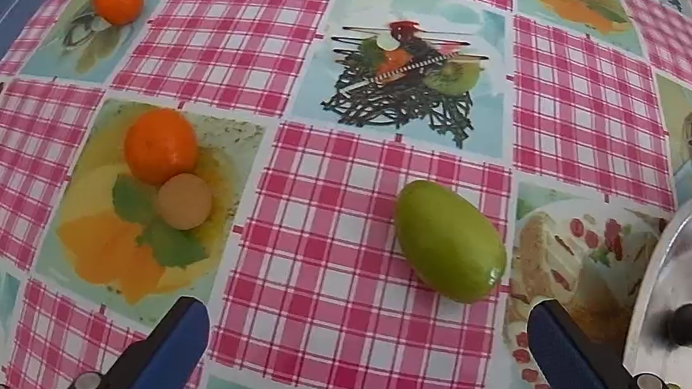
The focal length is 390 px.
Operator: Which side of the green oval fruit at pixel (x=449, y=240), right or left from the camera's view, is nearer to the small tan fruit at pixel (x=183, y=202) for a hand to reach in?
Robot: left
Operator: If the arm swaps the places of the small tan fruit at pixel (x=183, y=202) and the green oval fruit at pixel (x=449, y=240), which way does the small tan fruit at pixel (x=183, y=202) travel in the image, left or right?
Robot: right
